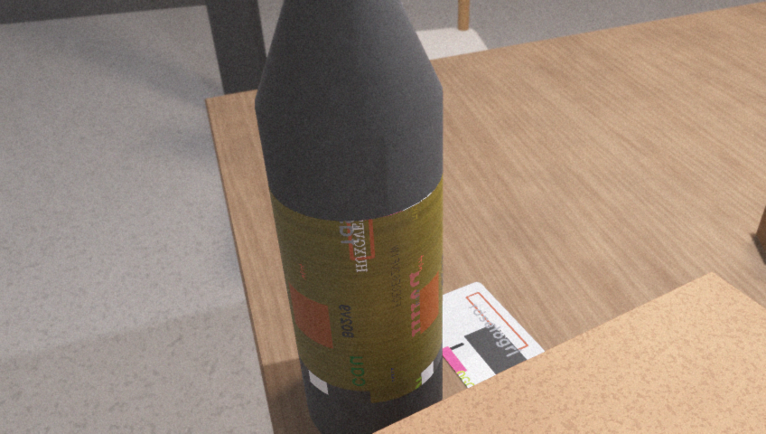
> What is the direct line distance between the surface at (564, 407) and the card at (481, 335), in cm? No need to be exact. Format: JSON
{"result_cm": 12}
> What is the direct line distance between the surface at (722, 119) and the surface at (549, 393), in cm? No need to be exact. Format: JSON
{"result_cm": 42}
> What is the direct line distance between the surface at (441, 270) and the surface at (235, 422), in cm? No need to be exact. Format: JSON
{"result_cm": 114}
